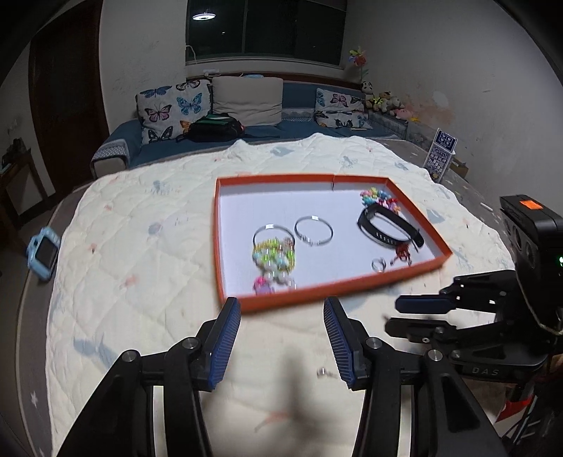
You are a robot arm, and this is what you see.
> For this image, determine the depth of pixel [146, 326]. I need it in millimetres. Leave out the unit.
168
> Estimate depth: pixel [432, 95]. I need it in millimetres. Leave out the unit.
1320
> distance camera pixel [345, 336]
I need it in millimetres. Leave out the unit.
83
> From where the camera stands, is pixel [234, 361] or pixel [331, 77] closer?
pixel [234, 361]
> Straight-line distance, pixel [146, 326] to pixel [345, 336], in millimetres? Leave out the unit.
183
